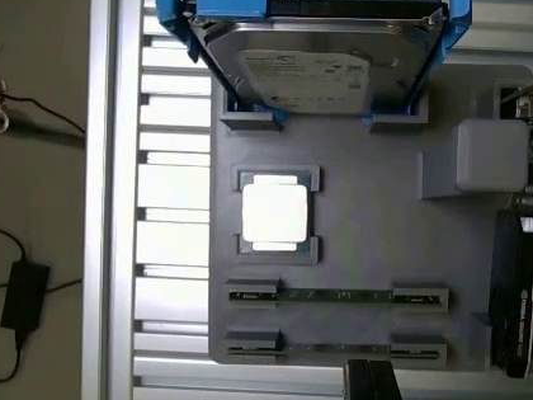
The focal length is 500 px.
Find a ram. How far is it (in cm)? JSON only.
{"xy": [335, 349], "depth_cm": 34.3}
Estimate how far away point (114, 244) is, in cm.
35.4
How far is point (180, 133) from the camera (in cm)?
34.7
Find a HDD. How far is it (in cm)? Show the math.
Location: (319, 56)
Edges: (175, 36), (452, 46)
Apparent size = √((452 − 175)² + (46 − 36)²) = 277 px
Actual size ≈ 11.3 cm
Distance from the camera = focal length × actual size / apparent size = 500 × 11.3 / 277 = 20.4 cm
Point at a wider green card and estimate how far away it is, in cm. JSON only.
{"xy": [524, 267], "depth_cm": 26.6}
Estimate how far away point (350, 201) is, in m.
0.34
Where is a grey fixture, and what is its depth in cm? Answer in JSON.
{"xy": [343, 165], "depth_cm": 33.6}
